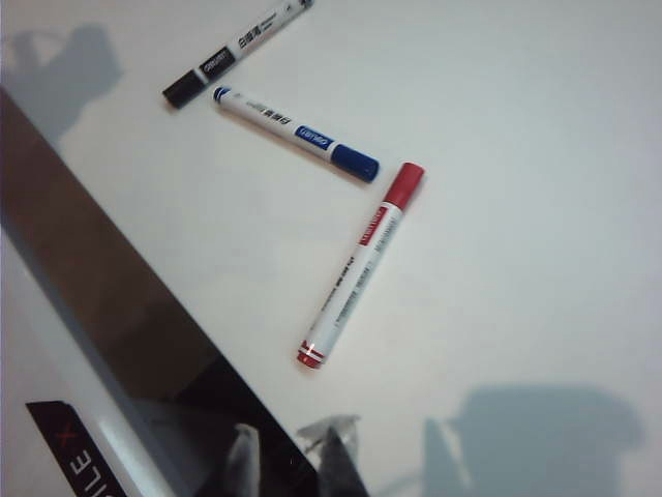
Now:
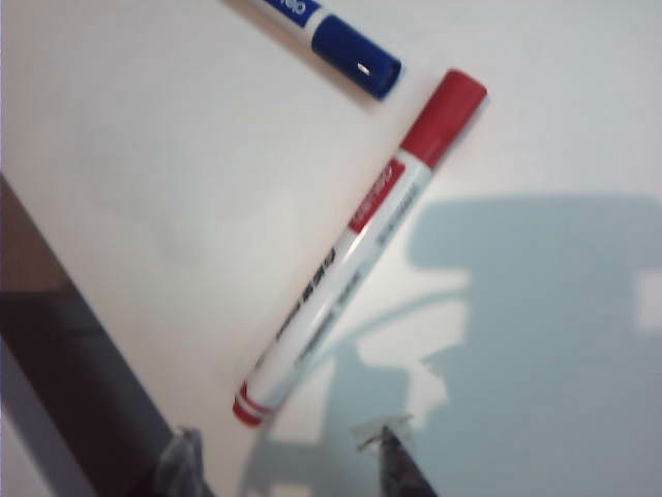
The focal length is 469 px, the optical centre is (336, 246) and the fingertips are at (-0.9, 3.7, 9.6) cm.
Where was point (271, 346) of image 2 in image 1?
[319, 315]
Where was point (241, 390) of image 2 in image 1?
[302, 345]
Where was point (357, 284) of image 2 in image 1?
[368, 274]
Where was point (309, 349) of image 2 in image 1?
[342, 315]
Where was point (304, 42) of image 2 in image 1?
[325, 157]
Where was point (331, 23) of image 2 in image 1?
[341, 148]
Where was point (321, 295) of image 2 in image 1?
[347, 282]
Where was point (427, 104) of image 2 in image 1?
[395, 179]
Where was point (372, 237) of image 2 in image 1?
[373, 247]
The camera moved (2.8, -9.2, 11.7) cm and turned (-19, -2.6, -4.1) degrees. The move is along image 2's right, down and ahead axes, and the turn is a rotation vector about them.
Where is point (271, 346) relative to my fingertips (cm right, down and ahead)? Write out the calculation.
Same point in image 1: (319, 315)
Lens distortion: small
Without the rotation = (319, 315) rotated by (19, 2.6, 4.1) degrees = (341, 157)
Disparity in y = 157 - 346 = -189 px
Pixels from centre = 157 - 246 = -89 px
Depth = (focal length * move down - pixels from centre * move ahead) / disparity = (469 * (-9.2) - (-89) * 11.7) / (-189) = (-4314.8 - (-1041.3)) / (-189) = -3273.5 / (-189) = 17.3 cm
Right of the camera = (x - centre x) * depth / focal length = (271 - 336) * 17.3 / 469 = -2.4 cm
Down from the camera = (y - centre y) * depth / focal length = (346 - 246) * 17.3 / 469 = 3.7 cm
Offset = (right, down, depth) - fingertips = (-2.4, 3.7, 17.3) - (-0.9, 3.7, 9.6) = (-1.5, 0.0, 7.7) cm
Is that point where the fingertips would close? no
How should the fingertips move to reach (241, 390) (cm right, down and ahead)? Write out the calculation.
Same point in image 1: (302, 345)
Lens distortion: small
Without the rotation = (302, 345) rotated by (19, 2.6, 4.1) degrees = (323, 186)
Disparity in y = 186 - 390 = -204 px
Pixels from centre = 186 - 246 = -60 px
Depth = (focal length * move down - pixels from centre * move ahead) / disparity = (469 * (-9.2) - (-60) * 11.7) / (-204) = (-4314.8 - (-702)) / (-204) = -3612.8 / (-204) = 17.7 cm
Right of the camera = (x - centre x) * depth / focal length = (241 - 336) * 17.7 / 469 = -3.6 cm
Down from the camera = (y - centre y) * depth / focal length = (390 - 246) * 17.7 / 469 = 5.4 cm
Offset = (right, down, depth) - fingertips = (-3.6, 5.4, 17.7) - (-0.9, 3.7, 9.6) = (-2.7, 1.7, 8.1) cm
Is that point where the fingertips would close? no
